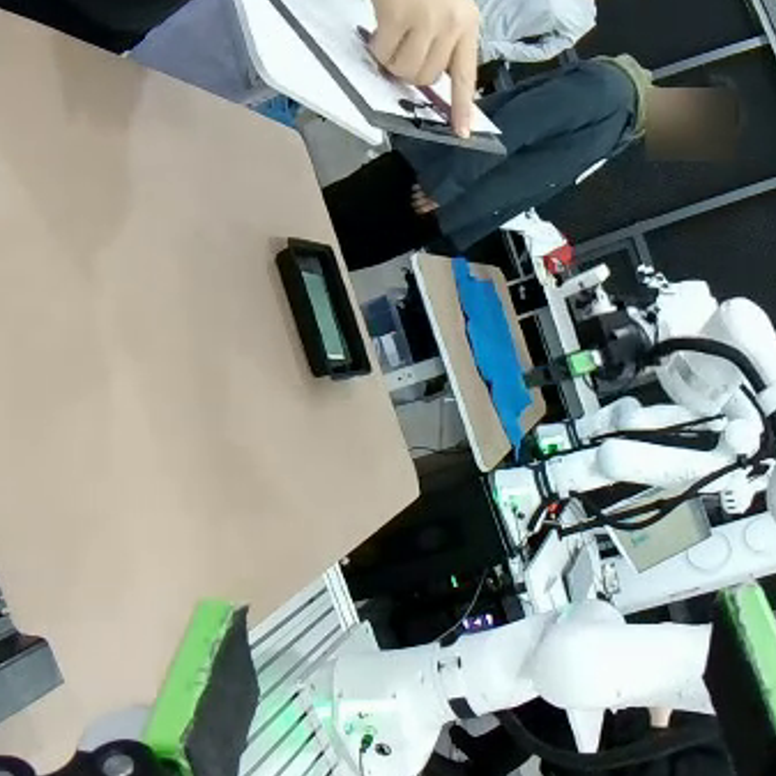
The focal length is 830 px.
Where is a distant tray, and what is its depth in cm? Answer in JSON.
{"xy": [302, 307], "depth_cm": 101.7}
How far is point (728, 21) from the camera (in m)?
4.55
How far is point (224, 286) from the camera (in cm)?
86.8
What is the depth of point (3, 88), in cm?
57.9
